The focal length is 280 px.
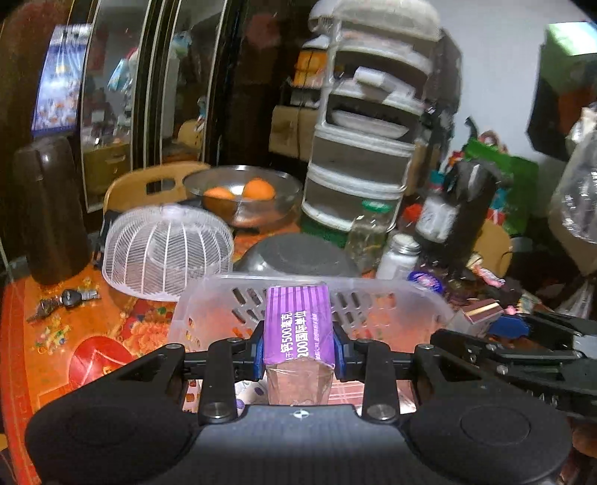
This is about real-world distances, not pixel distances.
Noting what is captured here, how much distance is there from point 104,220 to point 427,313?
578mm

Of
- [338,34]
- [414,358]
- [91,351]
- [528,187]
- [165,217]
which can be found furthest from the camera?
[528,187]

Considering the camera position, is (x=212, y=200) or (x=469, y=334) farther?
(x=212, y=200)

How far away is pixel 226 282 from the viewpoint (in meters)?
0.280

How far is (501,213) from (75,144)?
1.499 m

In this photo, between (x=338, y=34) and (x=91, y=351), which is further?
(x=338, y=34)

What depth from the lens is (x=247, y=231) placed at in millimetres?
648

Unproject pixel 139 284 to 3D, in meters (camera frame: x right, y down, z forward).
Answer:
(-0.211, 0.027, 0.325)

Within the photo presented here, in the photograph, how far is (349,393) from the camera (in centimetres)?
31.1

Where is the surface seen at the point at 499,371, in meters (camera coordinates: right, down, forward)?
(0.103, 0.055, 0.106)

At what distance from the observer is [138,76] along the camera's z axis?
0.694 m

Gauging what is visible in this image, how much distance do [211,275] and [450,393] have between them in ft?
0.824

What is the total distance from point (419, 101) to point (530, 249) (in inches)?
27.63

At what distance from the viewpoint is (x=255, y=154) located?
1278 millimetres

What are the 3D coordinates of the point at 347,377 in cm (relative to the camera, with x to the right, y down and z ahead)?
(1.9, 4.4, 10.0)

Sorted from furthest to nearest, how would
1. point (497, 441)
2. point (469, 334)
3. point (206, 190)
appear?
1. point (206, 190)
2. point (469, 334)
3. point (497, 441)

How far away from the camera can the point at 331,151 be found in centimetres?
56.4

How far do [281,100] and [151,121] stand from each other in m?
0.661

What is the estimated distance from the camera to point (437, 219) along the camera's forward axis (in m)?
0.449

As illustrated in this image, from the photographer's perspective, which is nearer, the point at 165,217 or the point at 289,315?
the point at 289,315

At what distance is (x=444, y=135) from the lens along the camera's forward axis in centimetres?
97.9

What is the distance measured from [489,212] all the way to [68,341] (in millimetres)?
1204

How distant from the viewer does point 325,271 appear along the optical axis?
0.436m
